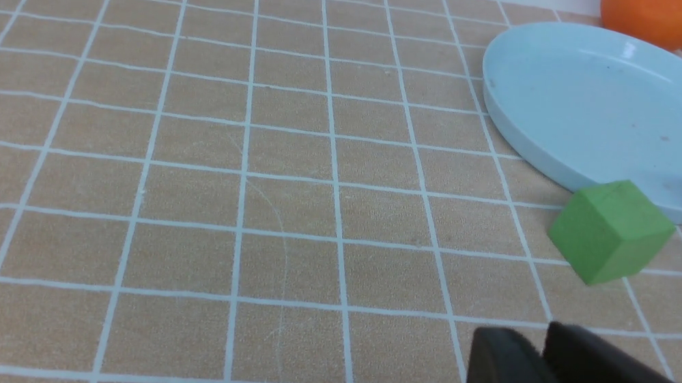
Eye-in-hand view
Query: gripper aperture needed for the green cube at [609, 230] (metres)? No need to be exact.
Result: 0.05 metres
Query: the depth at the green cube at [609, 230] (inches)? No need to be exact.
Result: 11 inches
